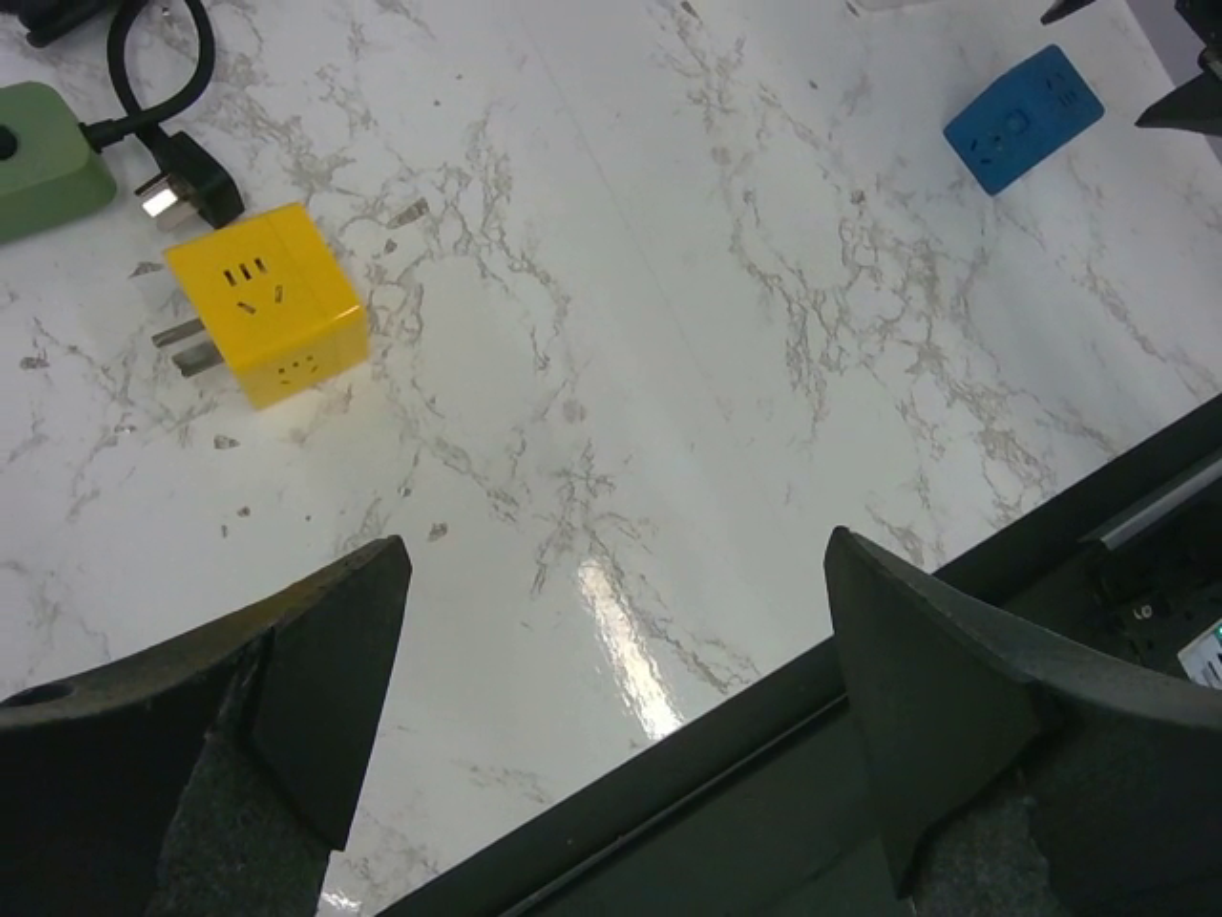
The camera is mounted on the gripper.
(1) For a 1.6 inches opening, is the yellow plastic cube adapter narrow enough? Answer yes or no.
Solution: no
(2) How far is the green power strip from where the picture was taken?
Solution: 12.1 inches
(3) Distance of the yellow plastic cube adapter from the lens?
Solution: 11.8 inches
